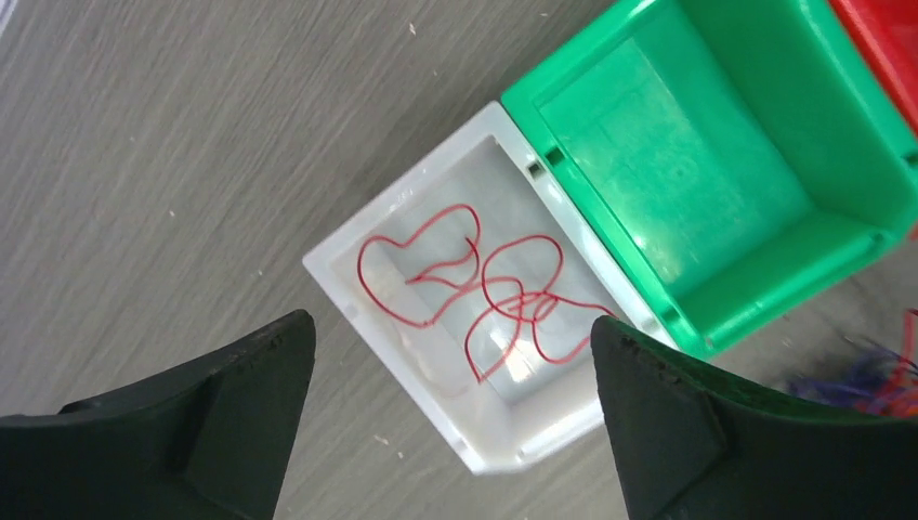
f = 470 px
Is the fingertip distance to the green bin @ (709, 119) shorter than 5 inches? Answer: No
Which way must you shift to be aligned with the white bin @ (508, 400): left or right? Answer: Right
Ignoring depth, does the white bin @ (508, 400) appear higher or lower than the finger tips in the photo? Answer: Lower
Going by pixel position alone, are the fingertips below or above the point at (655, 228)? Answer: Below
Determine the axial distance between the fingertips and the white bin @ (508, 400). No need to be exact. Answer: 2 inches
